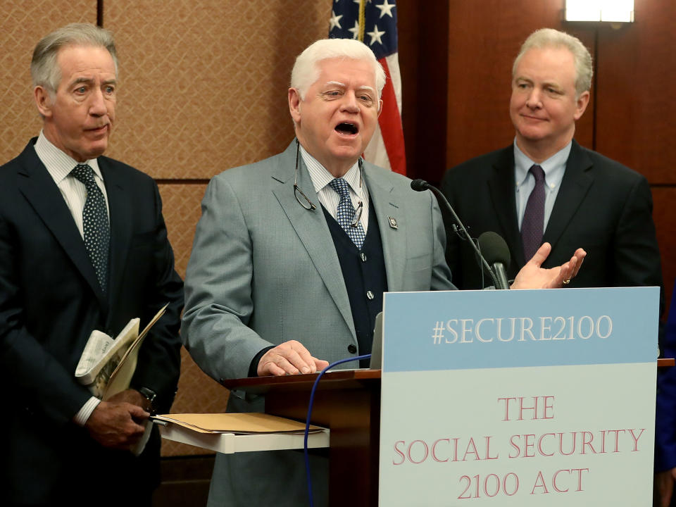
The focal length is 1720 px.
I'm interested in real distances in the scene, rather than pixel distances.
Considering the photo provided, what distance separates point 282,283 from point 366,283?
0.25 m

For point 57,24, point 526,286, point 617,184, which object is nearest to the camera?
point 526,286

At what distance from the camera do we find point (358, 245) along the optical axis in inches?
179

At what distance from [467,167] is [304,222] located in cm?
232

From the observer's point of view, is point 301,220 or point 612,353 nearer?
point 612,353

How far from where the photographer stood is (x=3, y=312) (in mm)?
4906

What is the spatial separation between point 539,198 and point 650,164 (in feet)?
8.17

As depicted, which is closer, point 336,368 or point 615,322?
point 615,322

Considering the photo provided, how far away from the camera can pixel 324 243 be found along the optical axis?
4.37 m

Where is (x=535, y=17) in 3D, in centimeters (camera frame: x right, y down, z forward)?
(95, -113, 828)

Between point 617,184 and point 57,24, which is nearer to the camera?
point 617,184

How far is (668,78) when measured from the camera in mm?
8562

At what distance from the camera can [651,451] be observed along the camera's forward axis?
3.21 metres

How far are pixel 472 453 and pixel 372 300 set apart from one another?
1540mm

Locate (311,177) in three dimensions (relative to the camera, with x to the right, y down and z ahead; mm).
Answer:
(-71, -204, 4645)

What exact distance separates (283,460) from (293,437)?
0.79m

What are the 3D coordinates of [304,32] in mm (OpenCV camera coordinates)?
(-162, -1071, 8328)

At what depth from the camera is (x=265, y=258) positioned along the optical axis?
4.34 m

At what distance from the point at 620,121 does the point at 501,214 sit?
2516 millimetres

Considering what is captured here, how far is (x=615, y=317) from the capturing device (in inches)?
124

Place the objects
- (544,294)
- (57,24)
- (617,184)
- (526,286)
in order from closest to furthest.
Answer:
(544,294) < (526,286) < (617,184) < (57,24)

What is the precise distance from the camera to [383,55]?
7.82m

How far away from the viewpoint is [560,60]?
637 cm
